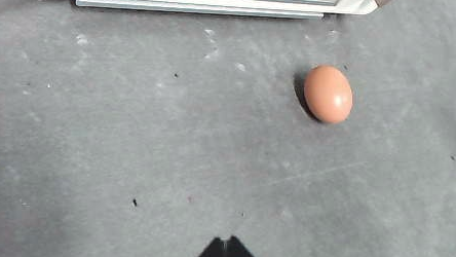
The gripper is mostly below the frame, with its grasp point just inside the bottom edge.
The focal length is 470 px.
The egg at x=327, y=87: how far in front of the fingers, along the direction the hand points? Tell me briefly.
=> About 32.8 cm, forward only.
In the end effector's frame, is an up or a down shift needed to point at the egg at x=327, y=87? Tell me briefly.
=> Move down.
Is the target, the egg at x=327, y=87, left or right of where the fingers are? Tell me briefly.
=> Right, that's it.
